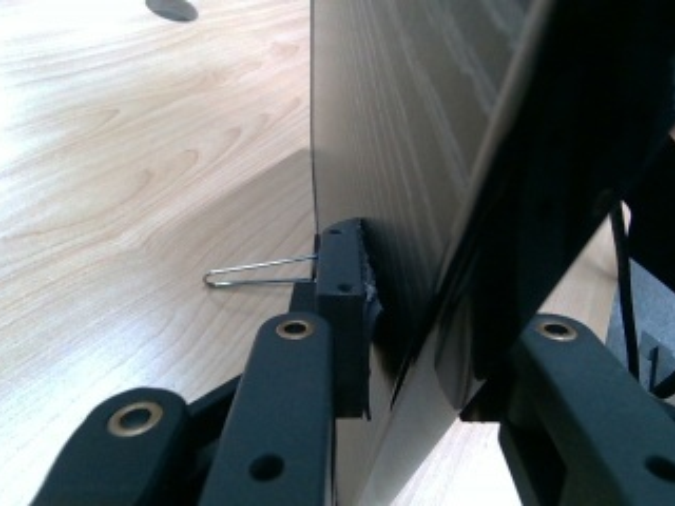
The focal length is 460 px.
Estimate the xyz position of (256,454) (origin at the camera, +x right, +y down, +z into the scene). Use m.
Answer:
(-0.009, 0.023, 0.053)

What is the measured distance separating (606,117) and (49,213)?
304 mm

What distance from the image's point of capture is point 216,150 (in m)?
0.36

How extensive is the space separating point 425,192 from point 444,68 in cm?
1.8

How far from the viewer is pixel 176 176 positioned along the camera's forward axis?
12.89 inches

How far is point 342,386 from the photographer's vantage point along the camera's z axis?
0.286ft

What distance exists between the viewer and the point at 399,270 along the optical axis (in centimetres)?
8.3

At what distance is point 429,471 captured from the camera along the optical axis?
0.26 meters

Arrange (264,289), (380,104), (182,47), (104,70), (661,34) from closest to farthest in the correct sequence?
(661,34)
(380,104)
(264,289)
(104,70)
(182,47)

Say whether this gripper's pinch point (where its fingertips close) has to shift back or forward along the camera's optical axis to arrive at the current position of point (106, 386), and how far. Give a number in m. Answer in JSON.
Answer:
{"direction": "forward", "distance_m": 0.117}

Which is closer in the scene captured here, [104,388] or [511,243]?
[511,243]

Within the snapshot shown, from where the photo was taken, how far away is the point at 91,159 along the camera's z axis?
1.017 feet

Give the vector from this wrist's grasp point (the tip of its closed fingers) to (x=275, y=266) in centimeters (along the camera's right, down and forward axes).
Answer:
(-5.4, 0.7, 19.8)

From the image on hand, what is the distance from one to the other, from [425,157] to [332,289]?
0.03m

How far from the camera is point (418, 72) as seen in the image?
72 mm

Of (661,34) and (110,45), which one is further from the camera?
(110,45)

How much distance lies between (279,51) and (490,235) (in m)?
0.48

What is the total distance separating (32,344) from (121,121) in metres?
0.18

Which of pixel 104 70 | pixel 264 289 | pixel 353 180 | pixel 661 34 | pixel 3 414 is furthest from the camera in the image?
pixel 104 70

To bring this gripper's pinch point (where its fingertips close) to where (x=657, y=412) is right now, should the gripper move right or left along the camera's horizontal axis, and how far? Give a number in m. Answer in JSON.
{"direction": "right", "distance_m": 0.028}

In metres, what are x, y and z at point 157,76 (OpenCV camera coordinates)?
(-0.151, -0.148, 0.386)

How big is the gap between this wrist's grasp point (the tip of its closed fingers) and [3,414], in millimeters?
201

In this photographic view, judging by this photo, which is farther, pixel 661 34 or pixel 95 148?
pixel 95 148

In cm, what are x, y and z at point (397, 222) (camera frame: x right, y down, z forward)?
(1.1, -0.6, 8.5)

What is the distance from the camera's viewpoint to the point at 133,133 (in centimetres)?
33.7

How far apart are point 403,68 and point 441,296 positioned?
0.04 metres

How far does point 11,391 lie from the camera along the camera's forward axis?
21.4 cm
